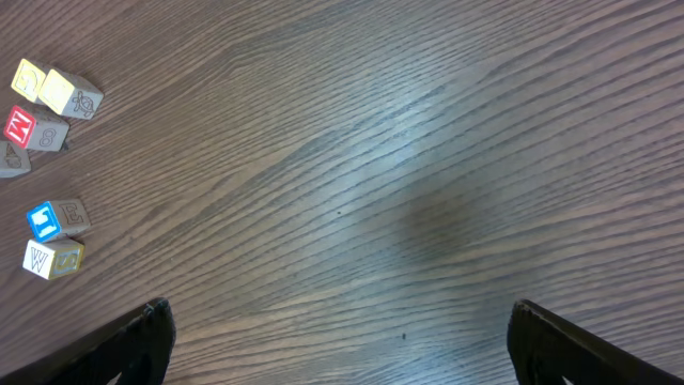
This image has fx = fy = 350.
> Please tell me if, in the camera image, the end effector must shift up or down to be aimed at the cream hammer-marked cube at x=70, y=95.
up
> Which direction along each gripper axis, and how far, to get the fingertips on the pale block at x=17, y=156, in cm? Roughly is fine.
32 left, then 4 down, then 25 forward
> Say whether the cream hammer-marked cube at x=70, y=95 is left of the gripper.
yep
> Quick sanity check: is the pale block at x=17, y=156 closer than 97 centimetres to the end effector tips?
yep
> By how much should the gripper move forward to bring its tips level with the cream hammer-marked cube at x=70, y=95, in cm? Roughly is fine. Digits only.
23
